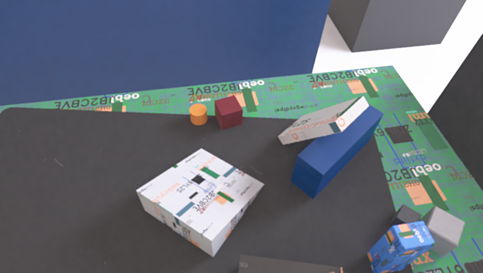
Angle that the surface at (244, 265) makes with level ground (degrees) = 0
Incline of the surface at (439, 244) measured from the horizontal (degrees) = 90
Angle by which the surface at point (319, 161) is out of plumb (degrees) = 90
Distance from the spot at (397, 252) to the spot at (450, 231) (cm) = 9.4
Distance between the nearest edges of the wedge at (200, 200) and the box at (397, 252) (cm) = 14.1
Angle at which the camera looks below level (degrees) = 52
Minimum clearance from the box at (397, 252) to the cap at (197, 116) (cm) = 27.0
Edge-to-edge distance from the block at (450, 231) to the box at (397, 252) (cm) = 3.1
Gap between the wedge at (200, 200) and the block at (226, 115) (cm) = 4.3
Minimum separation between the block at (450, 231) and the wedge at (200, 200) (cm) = 18.4
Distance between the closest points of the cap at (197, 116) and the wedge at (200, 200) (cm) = 4.2
